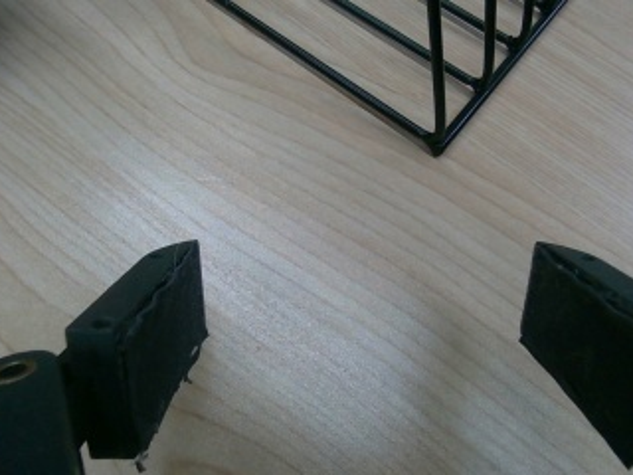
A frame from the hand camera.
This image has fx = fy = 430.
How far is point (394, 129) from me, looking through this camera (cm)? 14.6 centimeters
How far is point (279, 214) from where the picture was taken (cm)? 12.9 centimeters
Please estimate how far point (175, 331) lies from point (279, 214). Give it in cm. 5.8 centimeters
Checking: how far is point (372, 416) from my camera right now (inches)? 4.3 inches
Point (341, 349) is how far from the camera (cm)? 11.4 centimeters
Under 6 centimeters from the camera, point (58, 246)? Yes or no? no
